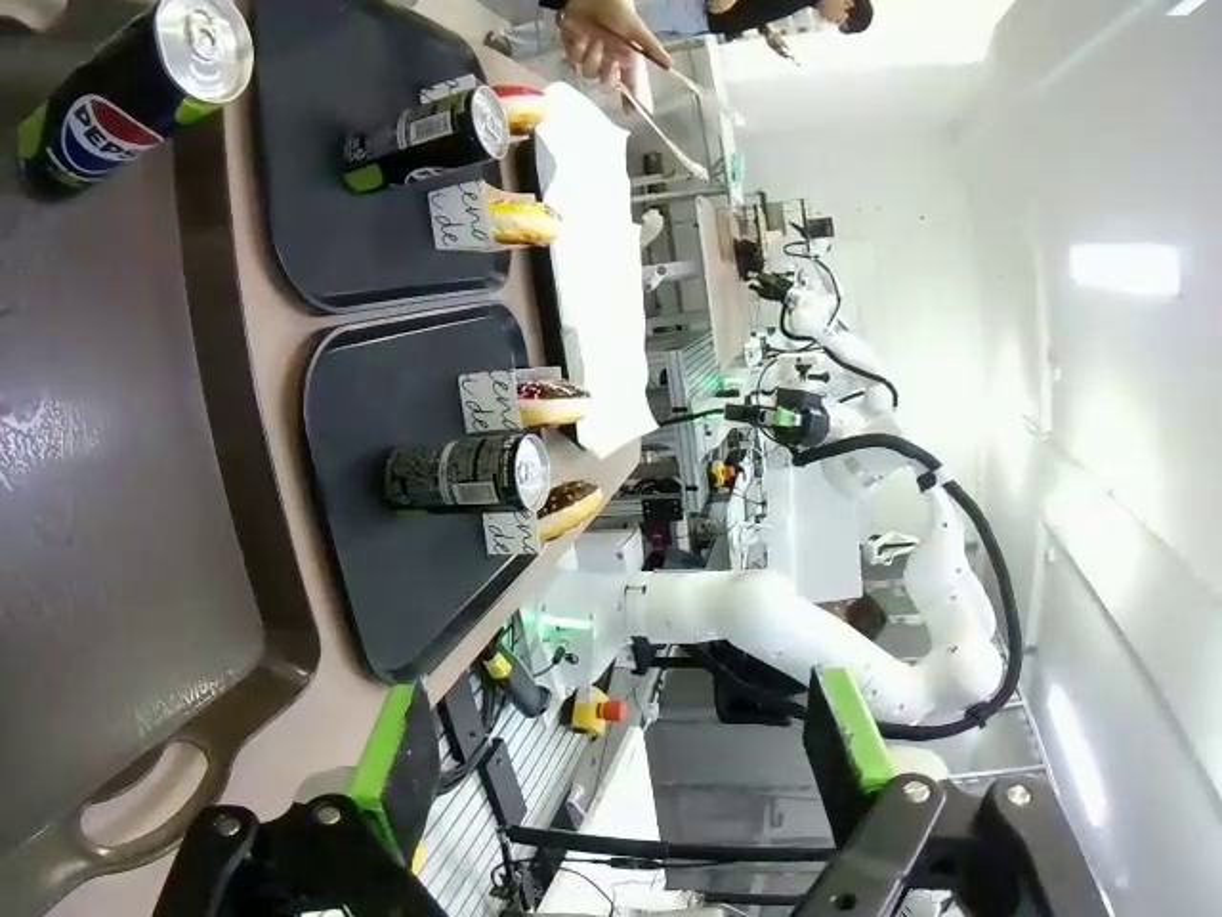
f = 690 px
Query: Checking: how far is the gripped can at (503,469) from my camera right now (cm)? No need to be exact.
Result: 44 cm
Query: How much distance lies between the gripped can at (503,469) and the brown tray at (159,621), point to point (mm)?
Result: 228 mm
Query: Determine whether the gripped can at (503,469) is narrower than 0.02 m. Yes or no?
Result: no
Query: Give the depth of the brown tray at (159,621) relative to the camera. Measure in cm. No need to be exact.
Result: 29 cm
